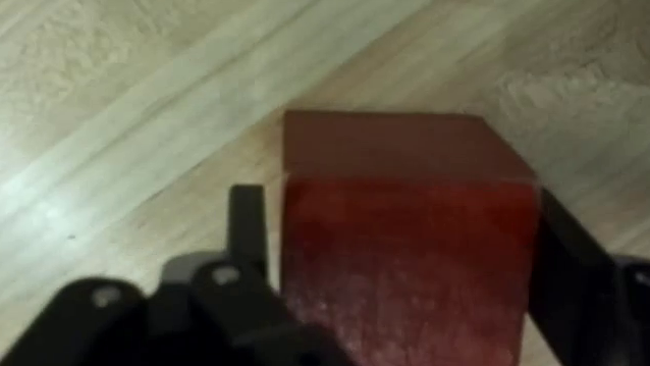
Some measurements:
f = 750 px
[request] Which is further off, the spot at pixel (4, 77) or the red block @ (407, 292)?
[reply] spot at pixel (4, 77)
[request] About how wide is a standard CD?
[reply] A standard CD is about 12 centimeters across.
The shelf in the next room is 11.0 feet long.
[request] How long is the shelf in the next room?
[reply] The shelf in the next room is 11.0 feet long.
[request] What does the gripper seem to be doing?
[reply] It seems to be grasping or about to grasp a red block.
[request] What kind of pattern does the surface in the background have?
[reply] Wood grain
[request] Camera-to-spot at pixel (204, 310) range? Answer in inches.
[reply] 4.4
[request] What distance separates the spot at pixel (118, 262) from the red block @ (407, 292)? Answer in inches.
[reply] 3.6
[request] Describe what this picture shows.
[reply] A red block sits between the black fingers of a gripper, above a light wooden surface.
